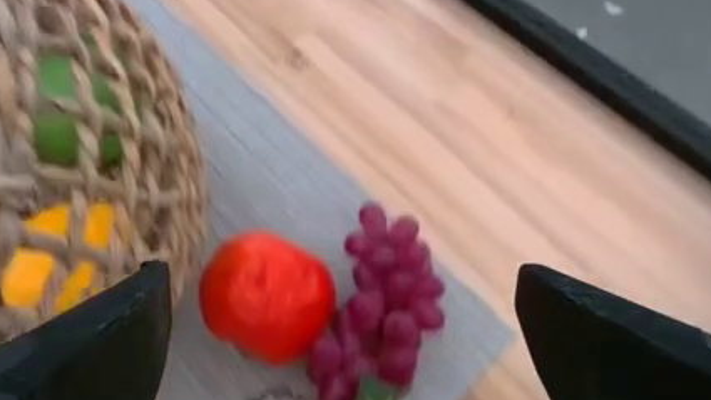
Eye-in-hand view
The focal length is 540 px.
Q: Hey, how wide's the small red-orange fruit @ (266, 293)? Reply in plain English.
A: It measures about 73 mm.
